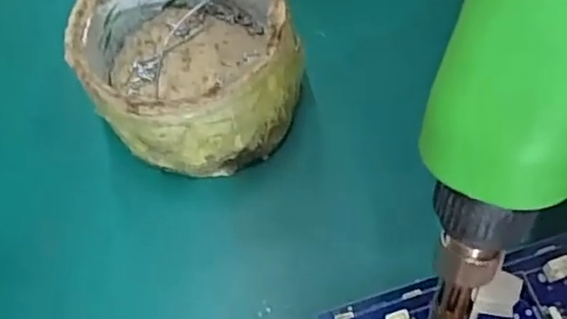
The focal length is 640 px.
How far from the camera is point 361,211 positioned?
25.1 centimetres

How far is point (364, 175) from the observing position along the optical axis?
0.26 metres

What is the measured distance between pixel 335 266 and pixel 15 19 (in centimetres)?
20.4

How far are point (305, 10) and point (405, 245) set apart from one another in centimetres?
11.6

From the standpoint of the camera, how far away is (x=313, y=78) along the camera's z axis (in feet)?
0.90

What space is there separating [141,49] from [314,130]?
8.2 centimetres

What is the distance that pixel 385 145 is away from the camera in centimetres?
26.2

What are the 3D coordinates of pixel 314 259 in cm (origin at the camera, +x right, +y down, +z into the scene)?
(1.2, 3.8, 24.3)

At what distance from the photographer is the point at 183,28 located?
0.28m

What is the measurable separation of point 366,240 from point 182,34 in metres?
0.12

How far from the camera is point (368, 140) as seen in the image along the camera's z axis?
0.864ft

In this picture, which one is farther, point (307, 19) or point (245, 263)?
point (307, 19)

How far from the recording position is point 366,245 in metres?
0.24

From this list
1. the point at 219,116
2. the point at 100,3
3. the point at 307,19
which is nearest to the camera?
the point at 219,116

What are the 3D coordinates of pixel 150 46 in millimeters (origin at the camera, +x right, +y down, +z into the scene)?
(-57, -48, 278)

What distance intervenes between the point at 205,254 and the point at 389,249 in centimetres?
7.0

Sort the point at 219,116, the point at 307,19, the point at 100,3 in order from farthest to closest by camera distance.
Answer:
the point at 307,19
the point at 100,3
the point at 219,116

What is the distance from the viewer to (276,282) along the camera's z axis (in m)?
0.24

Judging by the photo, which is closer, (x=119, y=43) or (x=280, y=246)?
(x=280, y=246)

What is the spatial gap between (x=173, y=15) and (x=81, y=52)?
0.206 ft

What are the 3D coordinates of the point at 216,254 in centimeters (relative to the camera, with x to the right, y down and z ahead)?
(-2.6, 3.7, 24.7)

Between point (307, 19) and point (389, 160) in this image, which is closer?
point (389, 160)

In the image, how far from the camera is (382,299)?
0.22 meters
